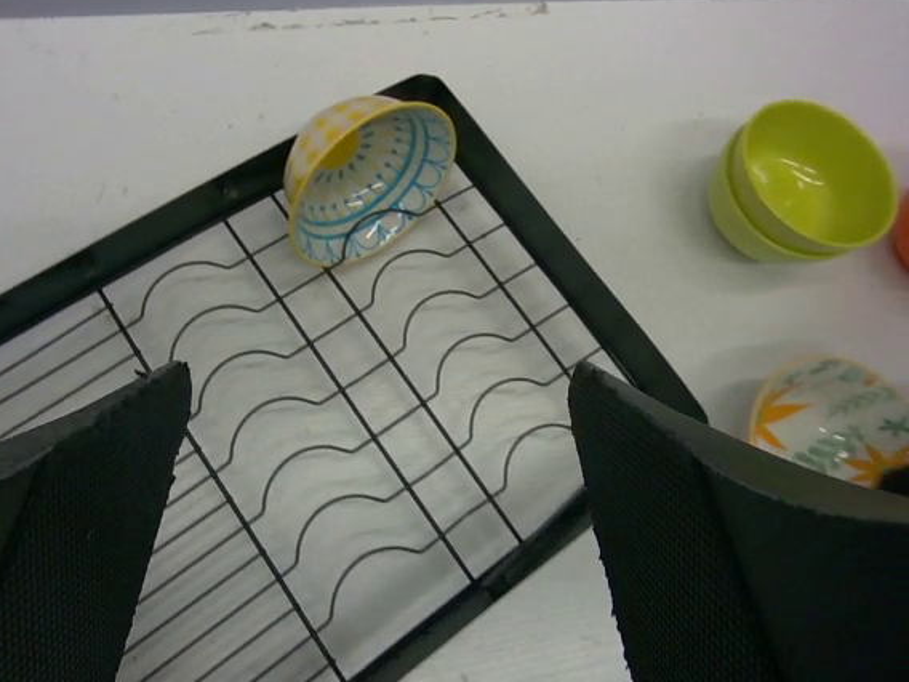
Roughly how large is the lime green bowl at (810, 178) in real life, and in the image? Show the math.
Physical span ≈ 11.3 cm
Edge pixels: (750, 120), (872, 242)
Span in the image = √((872 - 750)² + (242 - 120)²) = 173 px
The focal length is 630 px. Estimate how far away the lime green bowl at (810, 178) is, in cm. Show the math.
Depth = focal length · physical span / span in the image = 630 · 11.3 / 173 = 41.2 cm
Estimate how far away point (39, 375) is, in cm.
37.5
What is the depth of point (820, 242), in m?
0.39
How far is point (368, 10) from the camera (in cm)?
49.9
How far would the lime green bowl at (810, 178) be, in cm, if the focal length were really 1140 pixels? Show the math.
Depth = focal length · physical span / span in the image = 1140 · 11.3 / 173 = 74.5 cm
